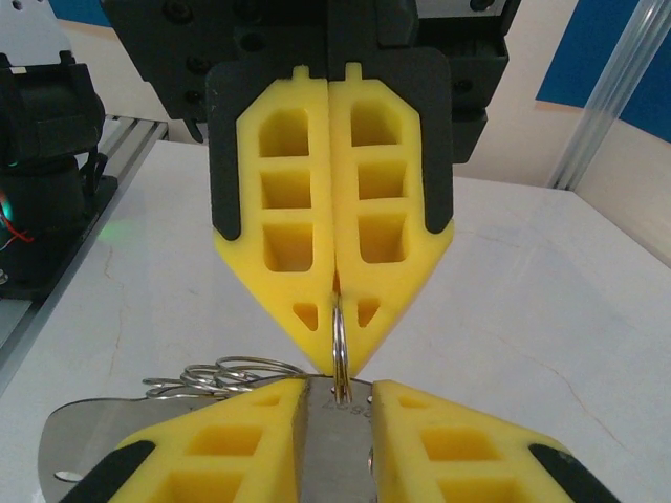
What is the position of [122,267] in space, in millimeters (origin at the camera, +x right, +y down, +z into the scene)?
(-185, 14, 358)

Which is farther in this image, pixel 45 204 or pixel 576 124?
pixel 576 124

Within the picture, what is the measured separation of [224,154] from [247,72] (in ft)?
0.060

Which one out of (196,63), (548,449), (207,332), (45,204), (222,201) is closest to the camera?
(548,449)

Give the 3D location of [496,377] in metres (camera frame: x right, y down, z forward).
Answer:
(0.132, 0.103, 0.333)

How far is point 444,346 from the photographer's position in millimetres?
351

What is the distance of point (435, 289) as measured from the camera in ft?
1.362

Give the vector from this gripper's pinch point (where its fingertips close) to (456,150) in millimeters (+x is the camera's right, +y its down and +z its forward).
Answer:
(41, -68, 46)

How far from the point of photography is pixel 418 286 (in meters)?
0.088

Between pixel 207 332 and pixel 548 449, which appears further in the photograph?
pixel 207 332

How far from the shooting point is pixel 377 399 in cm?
8.4

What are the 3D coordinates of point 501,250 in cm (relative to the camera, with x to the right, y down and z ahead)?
(20.7, -0.1, 50.6)

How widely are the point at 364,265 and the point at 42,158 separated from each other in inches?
13.44

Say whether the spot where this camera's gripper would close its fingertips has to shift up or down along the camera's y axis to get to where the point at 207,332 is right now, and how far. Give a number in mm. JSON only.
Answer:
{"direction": "down", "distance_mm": 29}

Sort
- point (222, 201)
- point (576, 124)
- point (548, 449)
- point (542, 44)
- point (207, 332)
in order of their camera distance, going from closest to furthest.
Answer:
point (548, 449) → point (222, 201) → point (207, 332) → point (542, 44) → point (576, 124)

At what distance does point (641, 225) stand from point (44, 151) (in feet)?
2.521

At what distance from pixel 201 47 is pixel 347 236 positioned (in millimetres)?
61

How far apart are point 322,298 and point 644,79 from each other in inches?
31.72

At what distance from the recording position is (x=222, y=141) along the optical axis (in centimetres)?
8.6

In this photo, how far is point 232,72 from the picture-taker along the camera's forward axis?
87 millimetres

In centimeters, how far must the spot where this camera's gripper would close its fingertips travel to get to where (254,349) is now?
23.0

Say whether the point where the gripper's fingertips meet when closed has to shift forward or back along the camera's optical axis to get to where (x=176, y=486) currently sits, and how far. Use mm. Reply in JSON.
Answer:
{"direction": "back", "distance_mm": 35}

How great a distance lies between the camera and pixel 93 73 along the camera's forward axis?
1.937ft

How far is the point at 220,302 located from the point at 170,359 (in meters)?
0.069

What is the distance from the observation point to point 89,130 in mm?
335

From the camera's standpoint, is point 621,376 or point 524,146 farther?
point 524,146

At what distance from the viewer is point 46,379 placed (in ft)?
0.856
